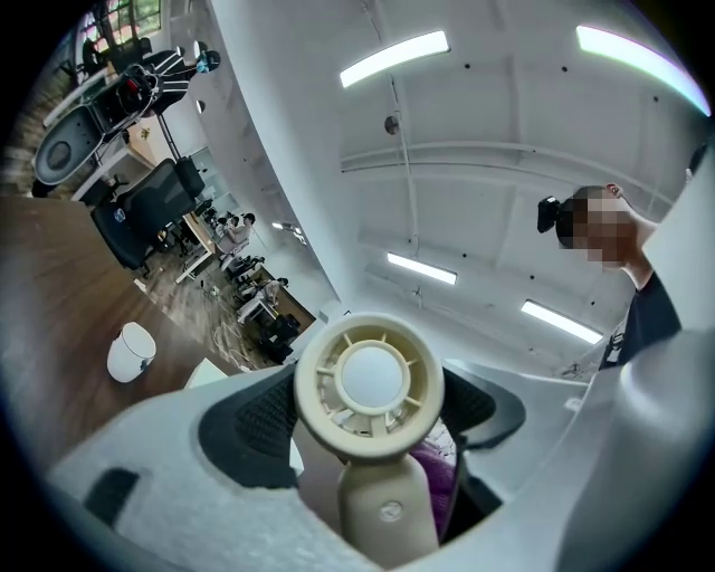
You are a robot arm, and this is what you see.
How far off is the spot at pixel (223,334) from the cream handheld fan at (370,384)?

308.7 cm.

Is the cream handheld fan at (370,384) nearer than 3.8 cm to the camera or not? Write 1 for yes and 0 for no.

0

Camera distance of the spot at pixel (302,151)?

225.8 cm.

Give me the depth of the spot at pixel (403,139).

150.1 cm.

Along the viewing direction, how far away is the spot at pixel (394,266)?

368.6 cm.

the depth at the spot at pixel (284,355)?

315.9 cm.

